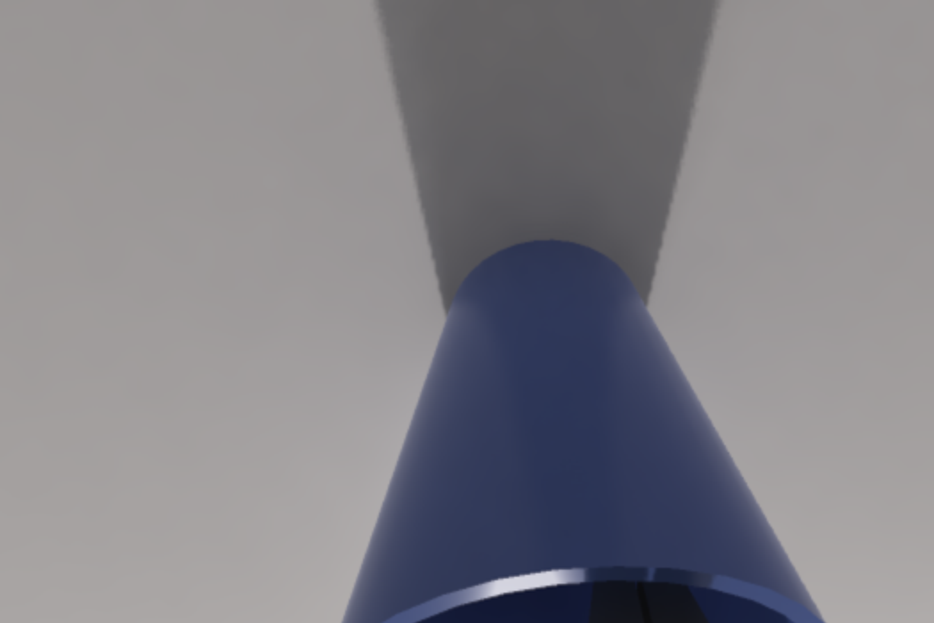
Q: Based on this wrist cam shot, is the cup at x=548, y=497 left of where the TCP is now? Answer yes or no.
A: yes
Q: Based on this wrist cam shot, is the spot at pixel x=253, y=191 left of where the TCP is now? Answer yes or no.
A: yes
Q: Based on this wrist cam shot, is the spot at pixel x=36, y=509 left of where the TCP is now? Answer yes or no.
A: yes
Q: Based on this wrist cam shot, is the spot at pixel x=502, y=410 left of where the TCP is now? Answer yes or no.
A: yes
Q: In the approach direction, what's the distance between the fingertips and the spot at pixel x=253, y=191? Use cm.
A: 8.9 centimetres
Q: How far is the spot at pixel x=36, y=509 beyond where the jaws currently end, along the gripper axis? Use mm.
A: 112 millimetres
